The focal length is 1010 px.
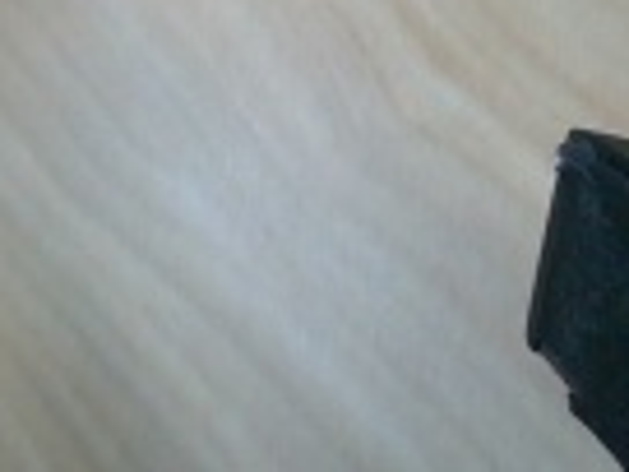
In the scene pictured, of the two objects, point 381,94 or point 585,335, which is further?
point 381,94

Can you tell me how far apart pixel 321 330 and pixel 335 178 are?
0.034 metres

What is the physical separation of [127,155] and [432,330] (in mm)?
71

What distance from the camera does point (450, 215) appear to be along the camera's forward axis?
0.219 metres

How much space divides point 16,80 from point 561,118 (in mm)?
119

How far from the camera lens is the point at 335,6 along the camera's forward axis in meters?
0.240

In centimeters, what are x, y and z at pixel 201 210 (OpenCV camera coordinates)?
(-2.4, -0.5, 21.1)

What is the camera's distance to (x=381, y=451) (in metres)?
0.194

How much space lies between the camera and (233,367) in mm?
197

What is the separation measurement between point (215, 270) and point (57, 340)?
0.034m

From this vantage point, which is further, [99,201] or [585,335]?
[99,201]

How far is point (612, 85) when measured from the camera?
9.42 inches

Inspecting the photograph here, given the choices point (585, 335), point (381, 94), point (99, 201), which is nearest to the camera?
point (585, 335)

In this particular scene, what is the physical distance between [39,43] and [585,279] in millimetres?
161

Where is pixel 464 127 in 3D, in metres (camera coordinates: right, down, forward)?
(0.031, -0.024, 0.229)

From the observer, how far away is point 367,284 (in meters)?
0.209

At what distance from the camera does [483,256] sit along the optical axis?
0.707 ft

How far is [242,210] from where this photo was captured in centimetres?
21.2

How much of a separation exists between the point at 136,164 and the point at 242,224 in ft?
0.086

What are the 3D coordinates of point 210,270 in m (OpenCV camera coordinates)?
(-0.021, 0.007, 0.205)

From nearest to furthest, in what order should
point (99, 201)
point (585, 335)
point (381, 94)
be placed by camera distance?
point (585, 335)
point (99, 201)
point (381, 94)

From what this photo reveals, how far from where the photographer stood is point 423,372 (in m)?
0.202
